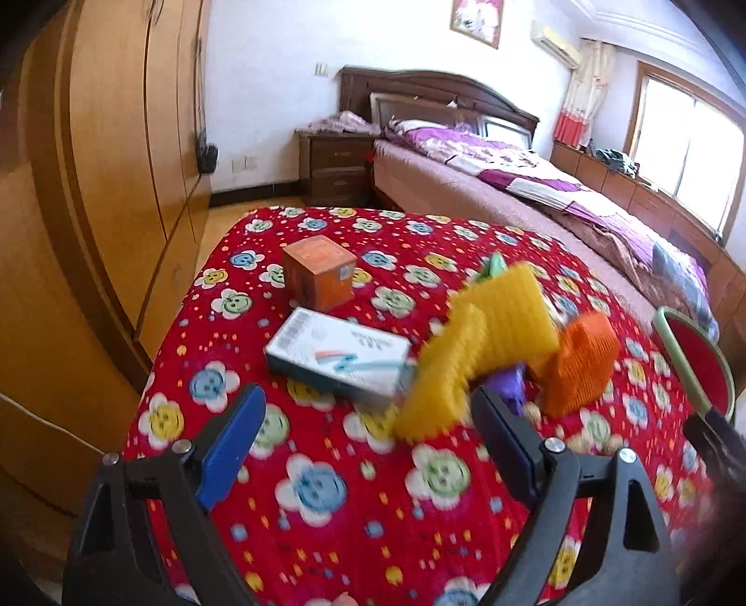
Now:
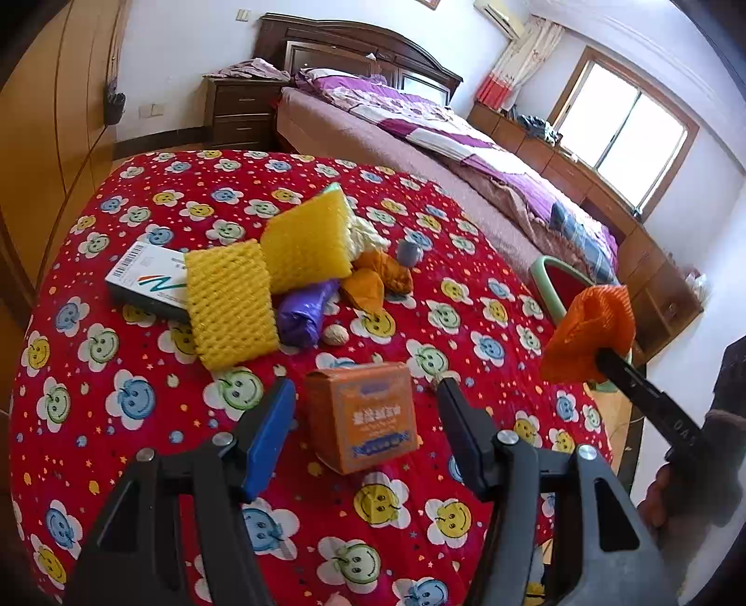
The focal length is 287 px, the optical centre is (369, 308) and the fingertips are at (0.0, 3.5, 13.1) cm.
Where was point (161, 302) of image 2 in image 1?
[350, 385]
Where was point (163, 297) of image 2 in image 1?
[355, 379]
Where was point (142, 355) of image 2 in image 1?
[324, 441]
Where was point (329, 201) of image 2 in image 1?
[523, 276]
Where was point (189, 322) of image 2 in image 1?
[384, 406]
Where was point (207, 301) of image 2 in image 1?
[428, 386]
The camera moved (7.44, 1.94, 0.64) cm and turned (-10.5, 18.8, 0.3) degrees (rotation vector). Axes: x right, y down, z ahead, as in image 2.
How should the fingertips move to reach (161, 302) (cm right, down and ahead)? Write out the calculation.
Same point in image 1: (350, 385)
Lens distortion: too large to triangulate
Estimated depth ≈ 15.6 cm
Right of the camera ≈ -14.0 cm
Down from the camera ≈ -0.4 cm
Offset = (right, down, depth) - fingertips = (-14.0, -0.4, 15.6) - (0.0, 3.5, 13.1) = (-14.0, -3.9, 2.5) cm
Is that point where the fingertips would close? no
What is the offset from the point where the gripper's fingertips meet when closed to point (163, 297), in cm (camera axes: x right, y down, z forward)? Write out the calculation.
Same point in image 1: (355, 379)
Lens distortion: too large to triangulate
Estimated depth ≈ 15.7 cm
Right of the camera ≈ -13.9 cm
Down from the camera ≈ -0.7 cm
Offset = (right, down, depth) - fingertips = (-13.9, -0.7, 15.7) - (0.0, 3.5, 13.1) = (-13.9, -4.2, 2.6) cm
Is that point where the fingertips would close? no
